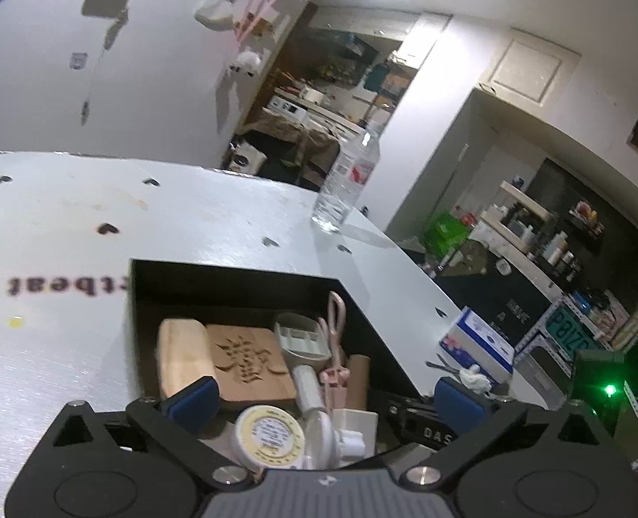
> Is it the case that pixel (532,473) lies farther from the camera than pixel (537,163)?
no
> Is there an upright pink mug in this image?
no
> i need the depth for pixel (323,158)
A rough figure will do. Say it as you would aloud.
one thousand three hundred three millimetres
> Depth estimate for the carved wooden block, please. A rough figure will do. Say it as you would aloud.
two hundred forty millimetres
